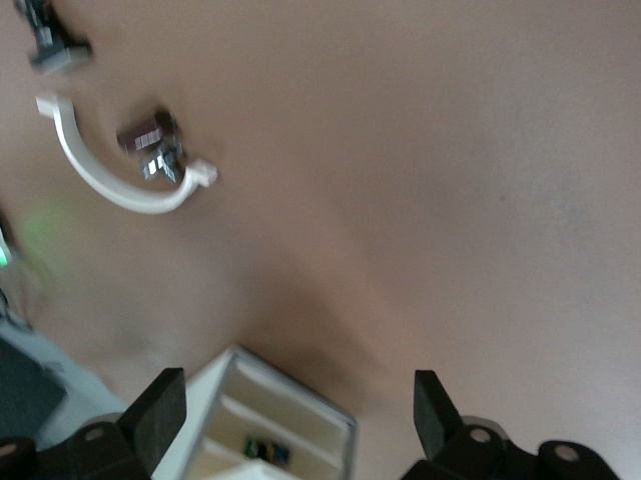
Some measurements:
**camera to the spot at pixel <554, 432> distance pls
Answer in cm.**
approx. 61.8 centimeters

**Identify the one closer to the camera: the spot at pixel <416, 267> or the spot at pixel <399, 178>.**
the spot at pixel <399, 178>

**Give the depth of the spot at pixel <343, 300> relative to the camera. Answer in cm.**
approx. 52.8 centimeters

**Which has the lower depth value, the spot at pixel <310, 154> or the spot at pixel <527, 448>?**
the spot at pixel <310, 154>

**What is the distance between the camera and the spot at pixel <349, 38> in cm?**
approx. 32.8 centimeters

**Measure the straight-line distance from the spot at pixel <310, 154> to the spot at pixel <527, 448>. Answer in cm.**
approx. 63.3 centimeters

